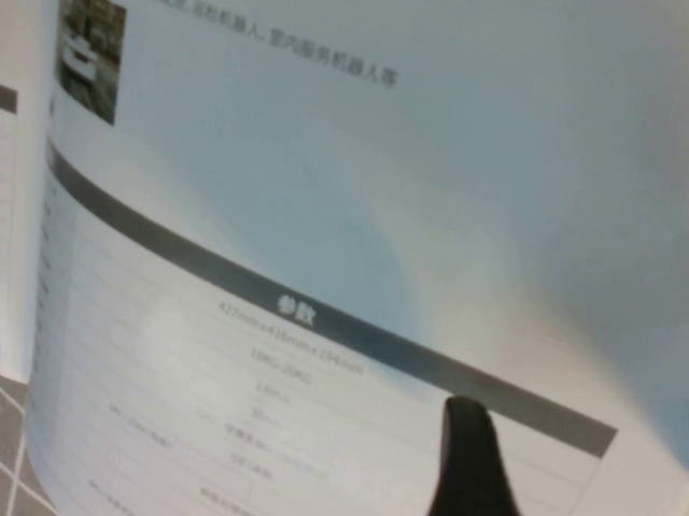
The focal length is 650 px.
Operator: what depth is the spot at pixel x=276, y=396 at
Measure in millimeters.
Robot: 158 millimeters.
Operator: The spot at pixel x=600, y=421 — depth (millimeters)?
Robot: 131 millimeters.
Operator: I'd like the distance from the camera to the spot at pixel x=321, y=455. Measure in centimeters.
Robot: 15.8 centimeters.
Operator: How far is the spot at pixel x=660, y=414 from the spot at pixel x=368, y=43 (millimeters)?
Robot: 91 millimeters.
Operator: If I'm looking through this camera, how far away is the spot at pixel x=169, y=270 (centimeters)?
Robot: 16.2 centimeters.
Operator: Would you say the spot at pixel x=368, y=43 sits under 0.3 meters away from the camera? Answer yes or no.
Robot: Yes.
